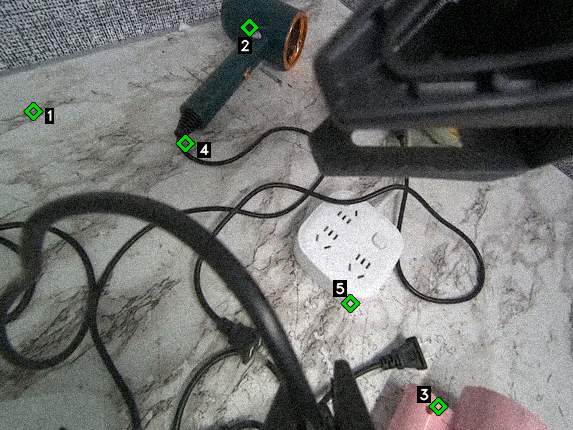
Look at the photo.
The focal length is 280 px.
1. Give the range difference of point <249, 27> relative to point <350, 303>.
13.5 centimetres
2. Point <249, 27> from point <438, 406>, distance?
46.2 centimetres
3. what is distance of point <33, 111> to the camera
32.8 centimetres
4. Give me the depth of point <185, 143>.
34.0 centimetres
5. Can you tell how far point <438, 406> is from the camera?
21.0 centimetres
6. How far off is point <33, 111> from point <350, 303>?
38.5 centimetres
